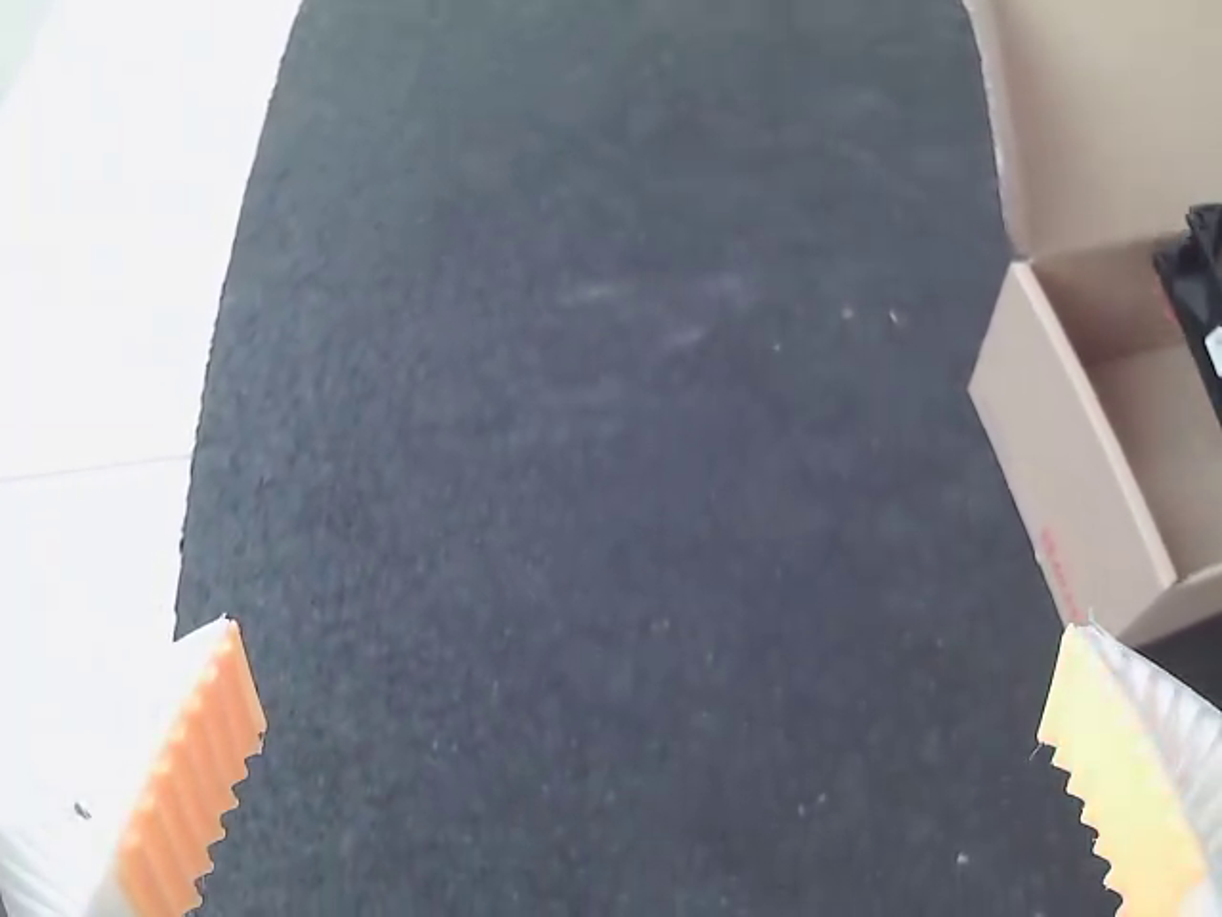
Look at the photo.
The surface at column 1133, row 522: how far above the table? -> 8.0 cm.
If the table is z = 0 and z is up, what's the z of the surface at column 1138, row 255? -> 8.0 cm.
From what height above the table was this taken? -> 36.2 cm.
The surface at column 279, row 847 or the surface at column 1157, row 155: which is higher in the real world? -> The surface at column 1157, row 155.
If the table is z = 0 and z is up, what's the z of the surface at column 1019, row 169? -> 12.8 cm.
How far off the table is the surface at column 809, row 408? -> 0.0 cm.
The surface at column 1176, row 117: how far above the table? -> 12.1 cm.
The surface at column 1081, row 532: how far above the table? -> 4.2 cm.
